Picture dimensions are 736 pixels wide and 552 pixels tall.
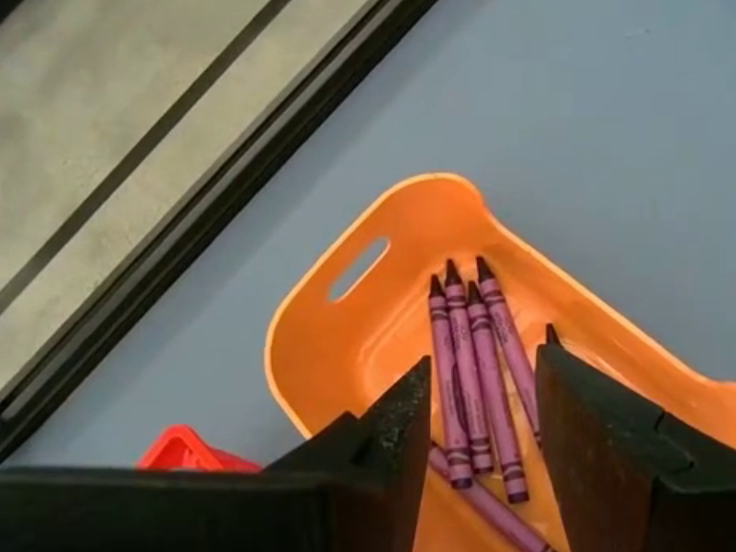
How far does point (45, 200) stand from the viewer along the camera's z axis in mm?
1717

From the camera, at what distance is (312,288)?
0.658 feet

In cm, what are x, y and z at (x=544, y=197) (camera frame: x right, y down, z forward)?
(8.3, -3.7, 23.6)

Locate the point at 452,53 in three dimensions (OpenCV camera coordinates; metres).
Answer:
(0.047, -0.123, 0.283)

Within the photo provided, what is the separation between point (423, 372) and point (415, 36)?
0.846 feet

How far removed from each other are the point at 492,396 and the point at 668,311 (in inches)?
3.17

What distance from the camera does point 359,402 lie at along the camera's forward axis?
22.7 centimetres

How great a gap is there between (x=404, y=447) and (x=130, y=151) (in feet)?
5.834

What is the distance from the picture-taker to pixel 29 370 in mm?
294

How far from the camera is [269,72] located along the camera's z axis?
60.44 inches

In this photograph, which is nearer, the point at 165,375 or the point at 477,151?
the point at 477,151

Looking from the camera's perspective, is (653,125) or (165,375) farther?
(165,375)

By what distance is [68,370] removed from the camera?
0.974 feet

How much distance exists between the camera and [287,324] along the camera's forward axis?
0.198 metres

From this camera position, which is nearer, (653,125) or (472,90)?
(653,125)

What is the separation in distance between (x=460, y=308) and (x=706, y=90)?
0.500 ft

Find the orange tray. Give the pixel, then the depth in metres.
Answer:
[314,309], 0.206 metres

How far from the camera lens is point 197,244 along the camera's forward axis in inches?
11.69
